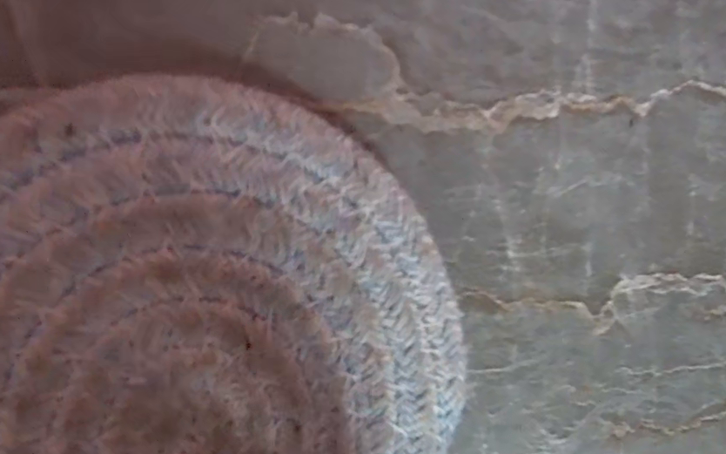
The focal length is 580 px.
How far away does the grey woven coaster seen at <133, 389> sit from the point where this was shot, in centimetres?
9.1 cm.
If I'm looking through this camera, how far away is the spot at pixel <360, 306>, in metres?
Its depth is about 0.105 m.
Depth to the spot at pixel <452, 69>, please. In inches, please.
About 4.7 in from the camera.
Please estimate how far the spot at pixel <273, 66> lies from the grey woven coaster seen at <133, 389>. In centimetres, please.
Straight line: 5.7 cm.
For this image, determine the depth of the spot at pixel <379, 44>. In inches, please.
Looks like 4.5 in.
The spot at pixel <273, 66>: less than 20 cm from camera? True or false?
true
